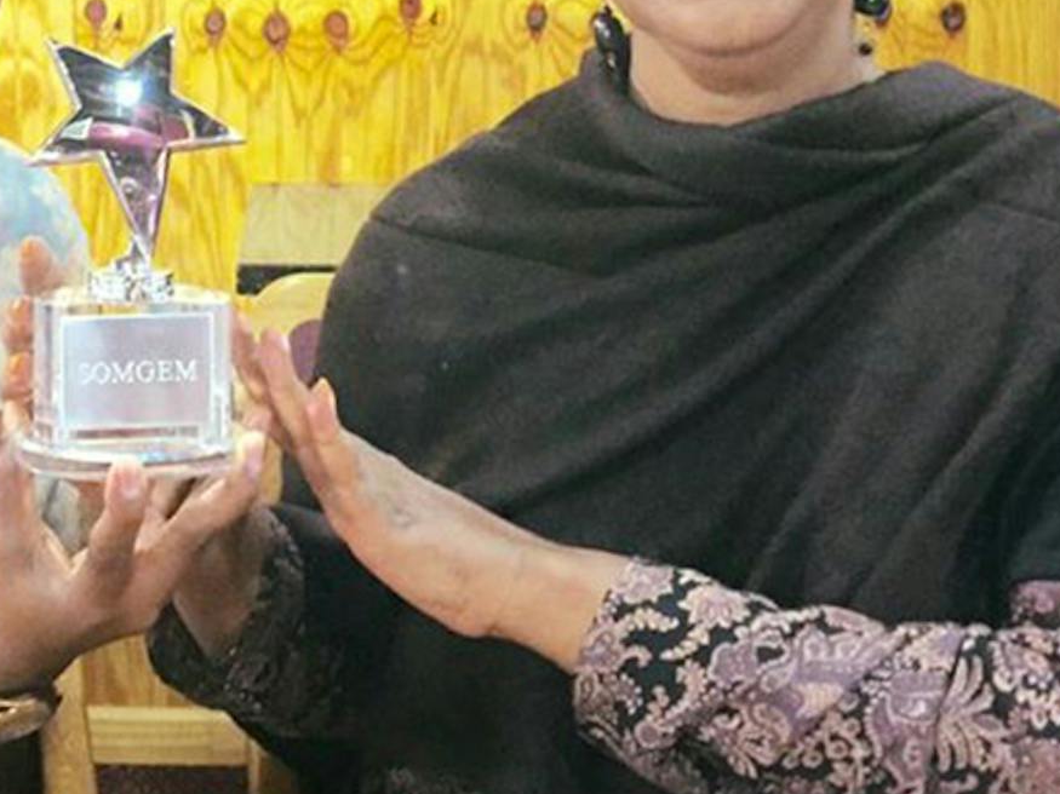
Operator: Work out how long the star-shaped trophy is.
Robot: 0.18m.
Operator: width of the star-shaped trophy?
Robot: 0.08m.
